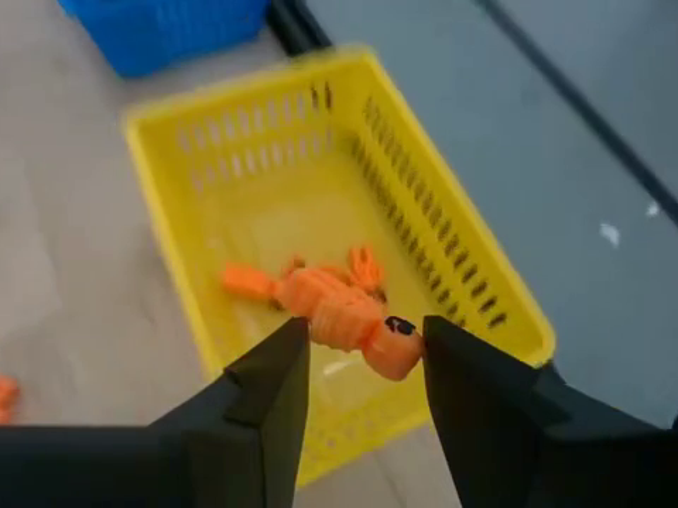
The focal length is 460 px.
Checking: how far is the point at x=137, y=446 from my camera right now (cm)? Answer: 3.4 cm.
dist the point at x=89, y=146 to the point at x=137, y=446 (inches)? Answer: Roughly 9.7 in in a straight line.
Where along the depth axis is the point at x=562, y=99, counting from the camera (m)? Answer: The point at x=562, y=99 sits about 1.439 m away.
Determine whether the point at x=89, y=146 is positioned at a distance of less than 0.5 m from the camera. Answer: yes
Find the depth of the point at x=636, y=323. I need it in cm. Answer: Approximately 113.7 cm.
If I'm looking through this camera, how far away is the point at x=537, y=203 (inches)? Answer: Around 48.8 in.
